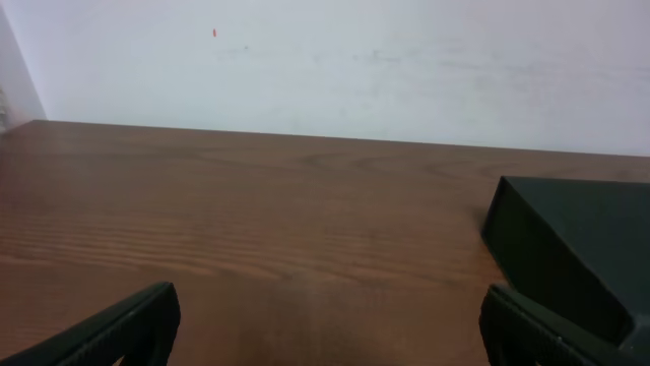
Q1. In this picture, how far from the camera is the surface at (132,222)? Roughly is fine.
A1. about 38 centimetres

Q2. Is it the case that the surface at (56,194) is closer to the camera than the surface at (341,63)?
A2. yes

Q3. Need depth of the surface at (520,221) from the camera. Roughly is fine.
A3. about 32 centimetres

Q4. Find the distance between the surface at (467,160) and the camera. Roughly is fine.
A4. about 57 centimetres

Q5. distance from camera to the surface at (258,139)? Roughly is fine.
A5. about 60 centimetres

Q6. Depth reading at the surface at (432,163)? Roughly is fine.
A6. about 55 centimetres

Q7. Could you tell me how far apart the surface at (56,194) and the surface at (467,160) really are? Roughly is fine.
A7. about 61 centimetres

